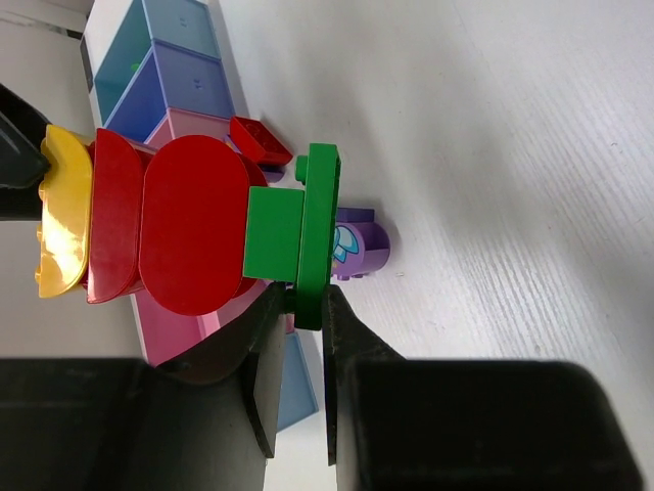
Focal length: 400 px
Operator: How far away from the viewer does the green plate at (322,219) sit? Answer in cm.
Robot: 13.6
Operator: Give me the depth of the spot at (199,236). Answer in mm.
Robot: 139
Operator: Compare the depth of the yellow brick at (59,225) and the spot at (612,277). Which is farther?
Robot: spot at (612,277)
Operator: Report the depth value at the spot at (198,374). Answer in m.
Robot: 0.066
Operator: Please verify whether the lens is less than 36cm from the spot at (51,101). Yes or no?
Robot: no
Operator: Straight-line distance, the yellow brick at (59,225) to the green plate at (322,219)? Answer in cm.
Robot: 9.6
